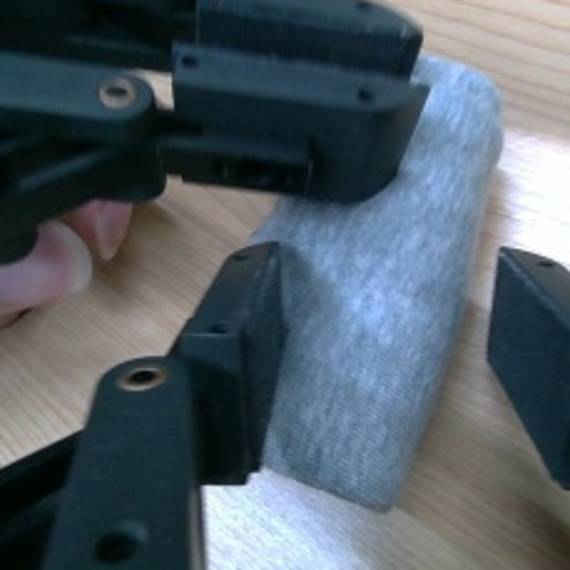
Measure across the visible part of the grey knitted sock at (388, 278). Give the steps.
Real size ≈ 3.3 cm
Edges: (284, 252), (465, 298)
Apparent size = √((465 − 284)² + (298 − 252)²) = 187 px
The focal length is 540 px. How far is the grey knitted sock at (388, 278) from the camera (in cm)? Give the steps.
Depth = focal length × real size / apparent size = 540 × 3.3 / 187 = 9.5 cm
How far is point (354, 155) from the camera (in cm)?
8.1
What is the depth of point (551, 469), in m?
0.072
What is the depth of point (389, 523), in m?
0.103
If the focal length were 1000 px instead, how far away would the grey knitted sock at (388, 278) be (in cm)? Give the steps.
Depth = focal length × real size / apparent size = 1000 × 3.3 / 187 = 17.6 cm
